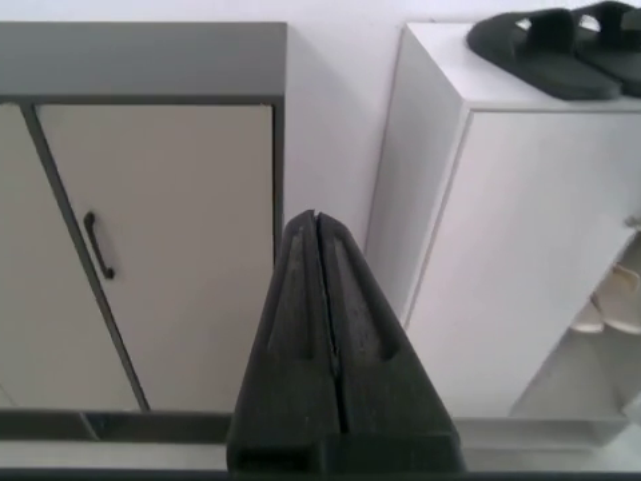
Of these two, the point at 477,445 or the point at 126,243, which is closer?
the point at 126,243

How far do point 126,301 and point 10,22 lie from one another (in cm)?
40.9

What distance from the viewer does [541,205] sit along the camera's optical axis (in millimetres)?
492

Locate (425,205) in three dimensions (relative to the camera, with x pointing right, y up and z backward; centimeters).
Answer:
(11.8, 4.0, -51.3)

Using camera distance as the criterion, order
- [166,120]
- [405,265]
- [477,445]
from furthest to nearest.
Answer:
[477,445] > [405,265] > [166,120]

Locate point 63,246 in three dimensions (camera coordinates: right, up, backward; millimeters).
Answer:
(-304, -7, -489)

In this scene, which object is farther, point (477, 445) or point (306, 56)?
point (477, 445)

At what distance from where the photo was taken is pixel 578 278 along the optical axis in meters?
0.575

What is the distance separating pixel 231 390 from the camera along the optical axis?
2.339 feet

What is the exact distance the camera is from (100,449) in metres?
0.815

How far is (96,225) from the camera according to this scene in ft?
1.556

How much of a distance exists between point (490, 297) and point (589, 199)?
0.164 m

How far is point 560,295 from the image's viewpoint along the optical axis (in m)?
0.594

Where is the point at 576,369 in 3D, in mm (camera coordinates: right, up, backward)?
(491, -249, -881)

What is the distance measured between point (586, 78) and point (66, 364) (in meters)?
0.756

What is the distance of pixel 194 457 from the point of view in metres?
0.823

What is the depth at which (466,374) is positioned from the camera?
706 mm

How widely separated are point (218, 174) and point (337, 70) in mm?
291

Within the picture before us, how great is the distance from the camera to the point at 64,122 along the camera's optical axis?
0.397m

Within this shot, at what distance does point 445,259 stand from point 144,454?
2.259 feet

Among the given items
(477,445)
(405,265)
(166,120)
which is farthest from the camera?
(477,445)

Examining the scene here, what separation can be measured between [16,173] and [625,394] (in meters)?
0.996

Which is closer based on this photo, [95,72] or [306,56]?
[95,72]
